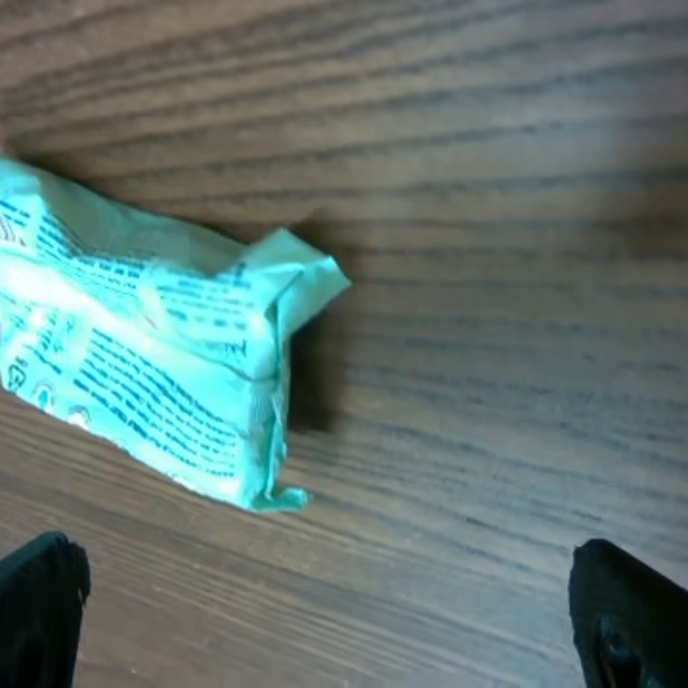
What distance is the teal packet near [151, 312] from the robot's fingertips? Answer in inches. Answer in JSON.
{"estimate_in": 3.0}
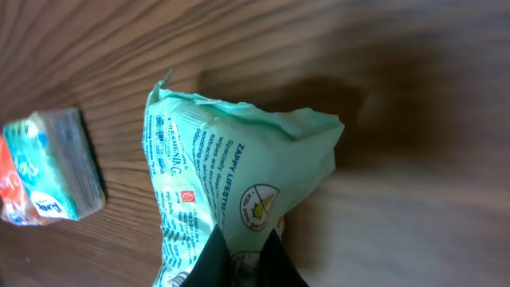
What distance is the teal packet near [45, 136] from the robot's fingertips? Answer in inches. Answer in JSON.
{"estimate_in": 5.9}
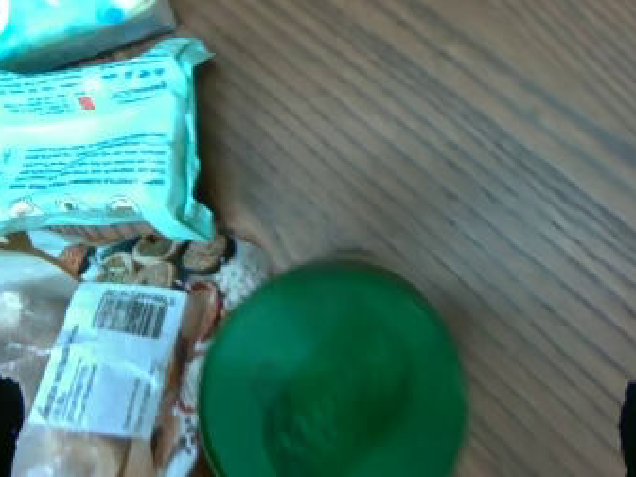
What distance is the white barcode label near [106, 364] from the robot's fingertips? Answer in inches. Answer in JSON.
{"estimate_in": 5.2}
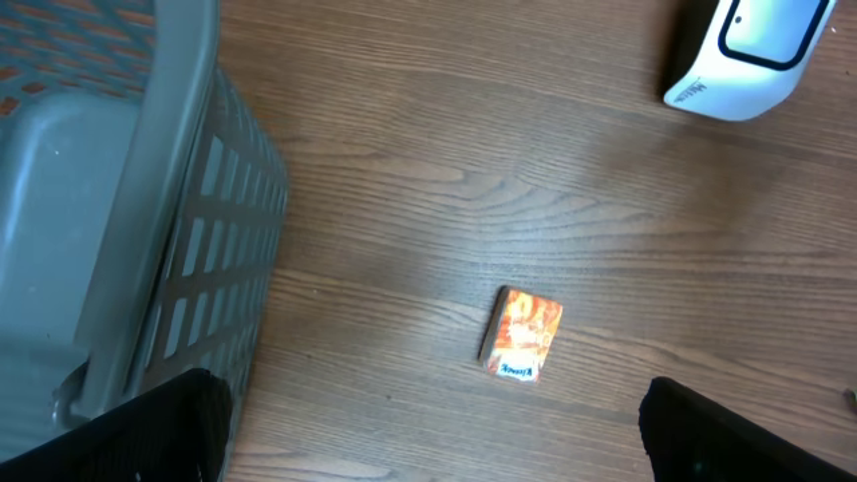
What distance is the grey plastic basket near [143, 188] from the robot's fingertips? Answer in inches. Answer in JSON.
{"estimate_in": 3.6}
